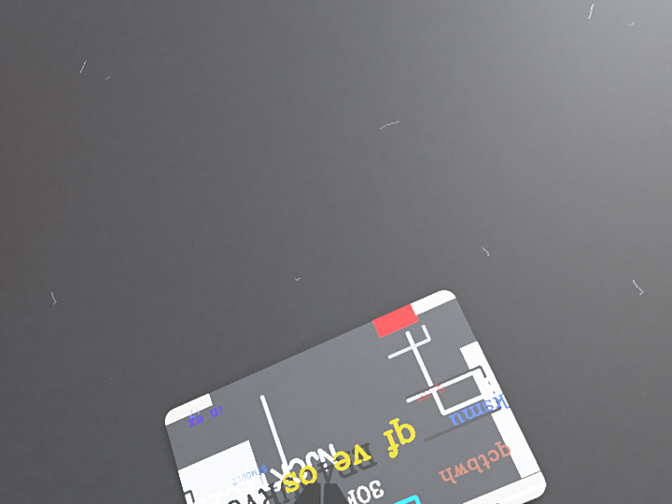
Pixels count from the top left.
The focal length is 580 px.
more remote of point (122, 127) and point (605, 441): point (122, 127)
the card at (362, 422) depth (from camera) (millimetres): 148
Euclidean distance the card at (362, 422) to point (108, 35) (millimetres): 157
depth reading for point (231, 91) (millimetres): 186
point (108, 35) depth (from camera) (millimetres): 203
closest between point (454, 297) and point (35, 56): point (454, 297)
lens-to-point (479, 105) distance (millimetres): 167
